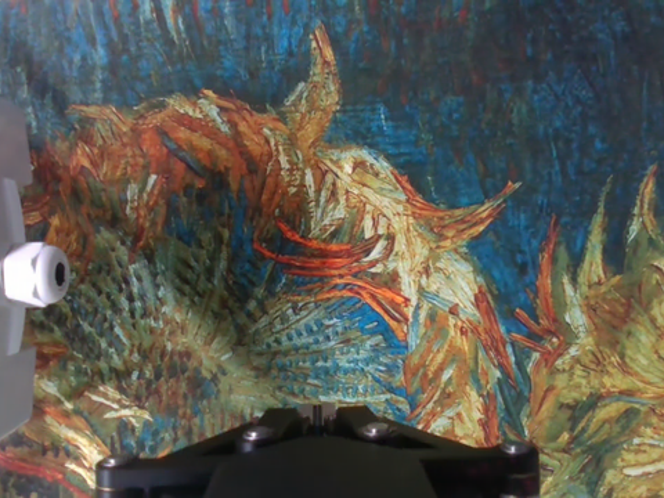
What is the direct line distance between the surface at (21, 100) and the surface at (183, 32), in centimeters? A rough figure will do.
12 cm

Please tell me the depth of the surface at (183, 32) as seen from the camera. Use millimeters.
419 mm

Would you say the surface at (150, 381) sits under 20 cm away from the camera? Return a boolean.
False

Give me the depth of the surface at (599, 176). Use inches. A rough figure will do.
17 in

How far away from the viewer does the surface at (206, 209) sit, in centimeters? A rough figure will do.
42 cm

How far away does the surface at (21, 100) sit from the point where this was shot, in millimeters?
416 mm

